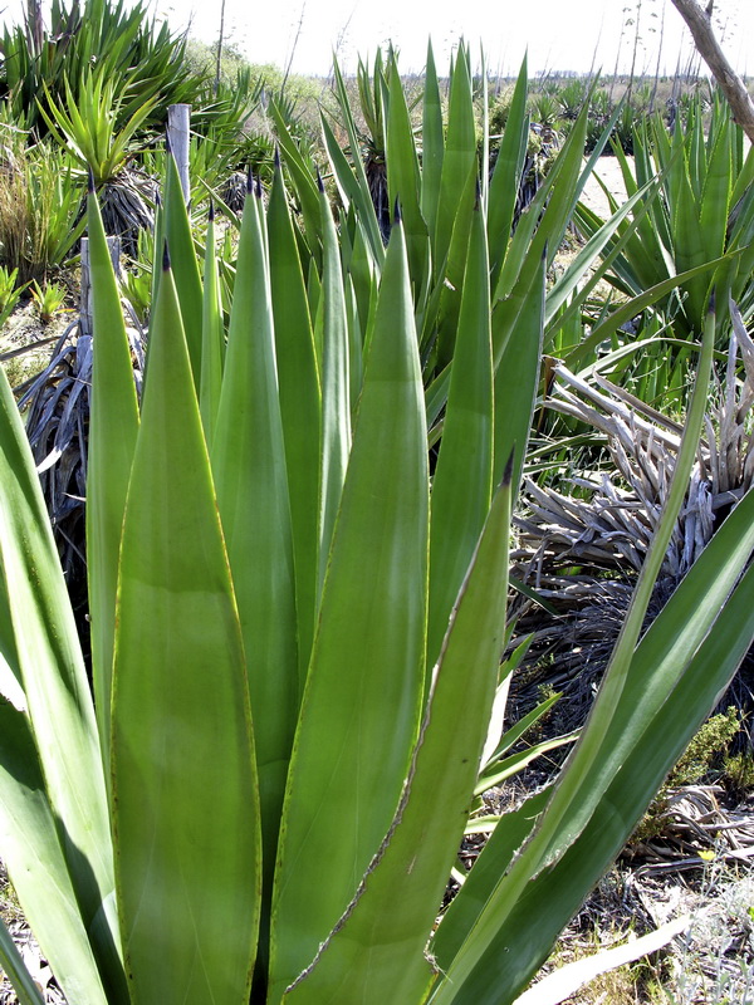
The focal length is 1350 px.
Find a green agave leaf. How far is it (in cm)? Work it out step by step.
Pixel: (262, 524)
Opposite edges: (246, 197), (267, 906)
Apparent span = sqrt((267 - 246)^2 + (906 - 197)^2) = 709 px
True span: about 90.0 cm
Distance = focal length * true span / apparent span = 1350 * 90.0 / 709 = 171.4 cm
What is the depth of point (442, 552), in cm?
180.0
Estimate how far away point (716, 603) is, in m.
1.726
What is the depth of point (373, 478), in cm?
159.2
